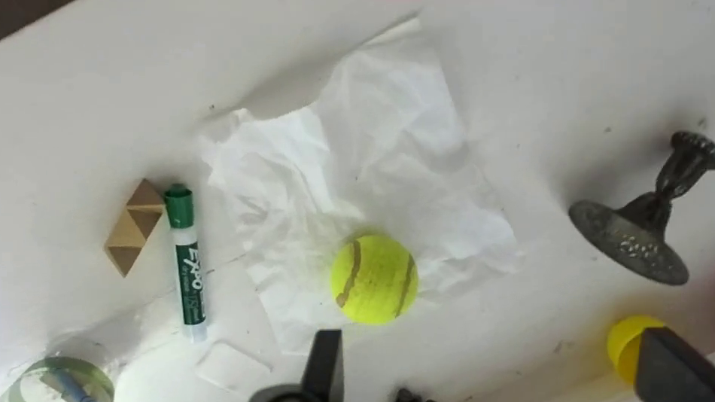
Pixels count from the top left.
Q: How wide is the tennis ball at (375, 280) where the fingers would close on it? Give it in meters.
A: roughly 0.061 m
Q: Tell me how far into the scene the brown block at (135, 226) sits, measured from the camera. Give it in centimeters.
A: It's roughly 35.8 cm from the lens.
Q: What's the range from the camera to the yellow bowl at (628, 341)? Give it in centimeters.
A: Maybe 45.8 cm.
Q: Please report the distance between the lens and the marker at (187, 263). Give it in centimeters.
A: It's 38.0 cm away.
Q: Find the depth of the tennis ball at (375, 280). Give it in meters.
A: Somewhere near 0.364 m.
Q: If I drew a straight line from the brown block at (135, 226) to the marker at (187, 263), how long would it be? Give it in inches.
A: ~1.6 in
